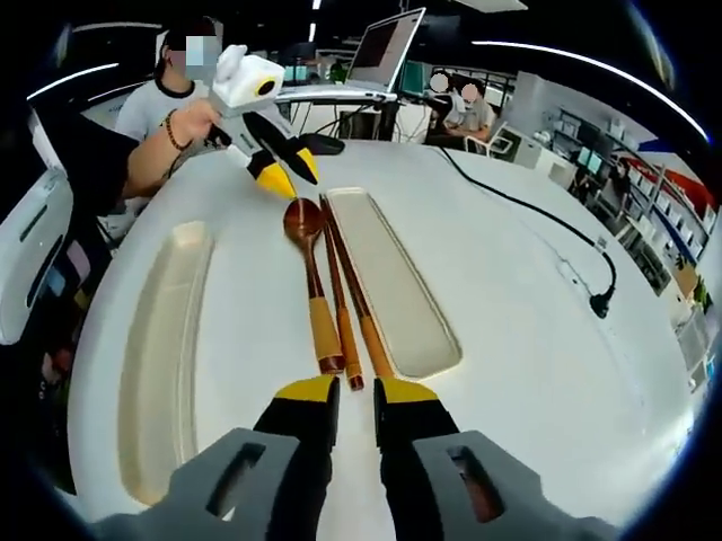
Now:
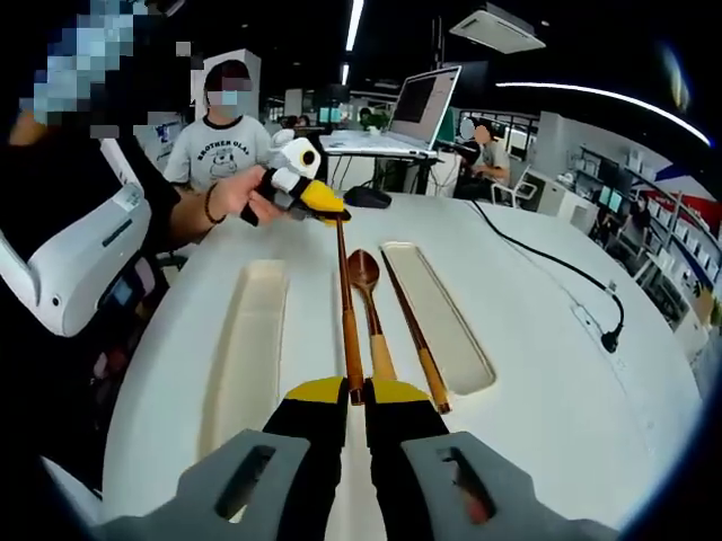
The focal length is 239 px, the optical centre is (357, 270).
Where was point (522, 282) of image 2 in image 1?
[496, 232]
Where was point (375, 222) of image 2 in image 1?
[324, 170]
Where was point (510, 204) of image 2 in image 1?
[484, 155]
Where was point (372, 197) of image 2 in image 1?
[324, 144]
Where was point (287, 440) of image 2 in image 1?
on the gripper
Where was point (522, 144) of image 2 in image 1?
[498, 101]
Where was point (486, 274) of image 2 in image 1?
[452, 222]
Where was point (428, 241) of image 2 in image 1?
[382, 188]
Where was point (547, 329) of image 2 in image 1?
[527, 289]
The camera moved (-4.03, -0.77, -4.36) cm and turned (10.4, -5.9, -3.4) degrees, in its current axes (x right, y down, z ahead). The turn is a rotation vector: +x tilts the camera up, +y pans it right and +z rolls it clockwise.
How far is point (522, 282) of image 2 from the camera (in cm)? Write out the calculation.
Match in image 1: (496, 232)
Lens distortion: too large to triangulate
Depth by eye: about 31.0 cm
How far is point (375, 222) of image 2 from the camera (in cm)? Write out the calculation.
Match in image 1: (324, 170)
Lens distortion: too large to triangulate
Depth by eye: about 42.5 cm
